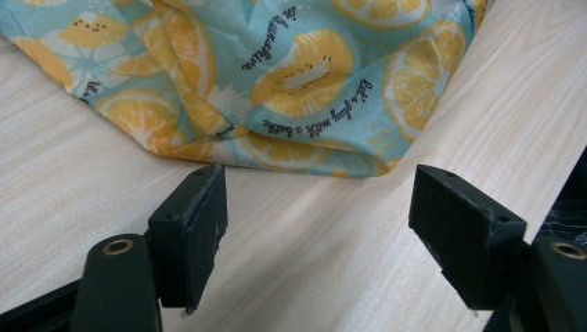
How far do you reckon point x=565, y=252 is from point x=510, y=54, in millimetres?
221 millimetres
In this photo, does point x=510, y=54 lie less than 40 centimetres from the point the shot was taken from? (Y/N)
Y
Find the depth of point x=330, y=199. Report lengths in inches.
6.0 inches
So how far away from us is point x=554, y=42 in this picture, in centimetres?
24.2 centimetres
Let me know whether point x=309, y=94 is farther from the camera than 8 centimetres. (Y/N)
Y
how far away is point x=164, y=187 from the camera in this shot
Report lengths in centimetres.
14.0 centimetres
